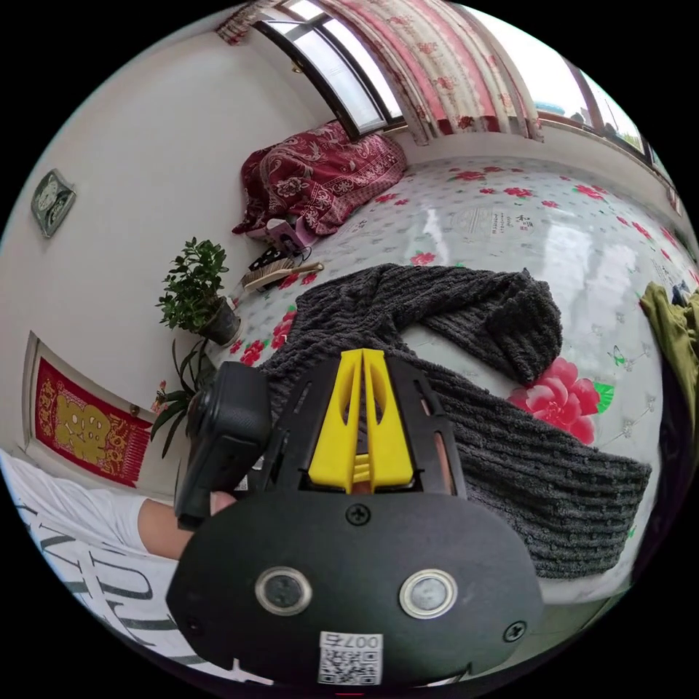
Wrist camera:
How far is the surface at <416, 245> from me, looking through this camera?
around 705 mm
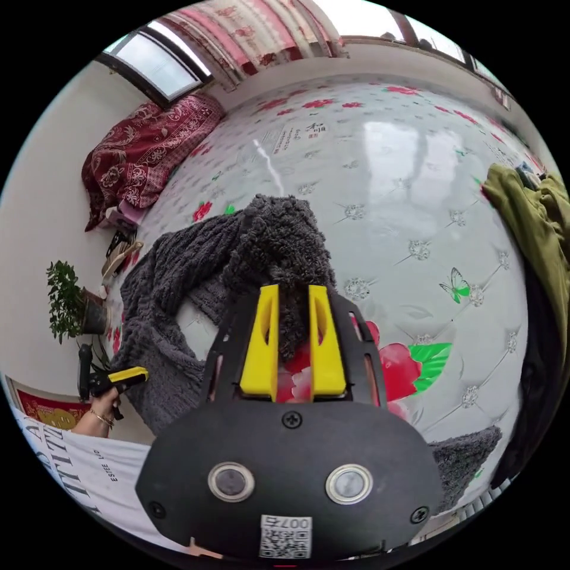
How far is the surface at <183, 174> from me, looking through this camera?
around 717 mm
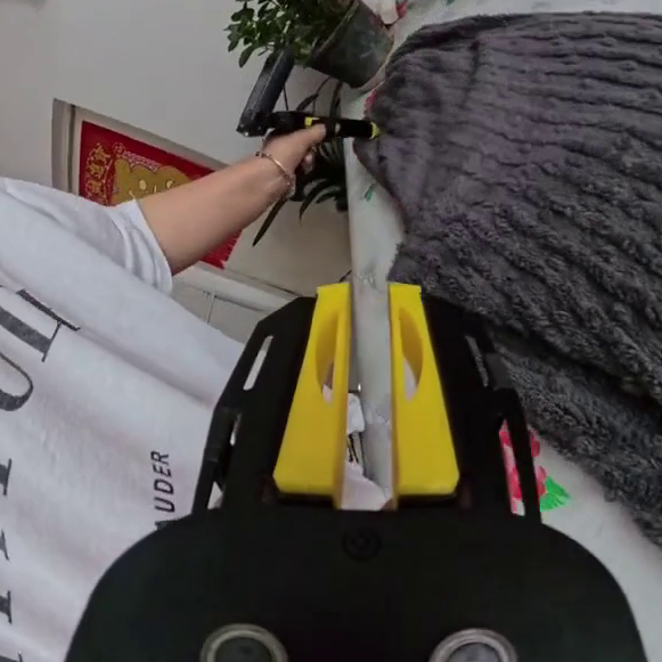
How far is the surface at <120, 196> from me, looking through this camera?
around 1720 mm
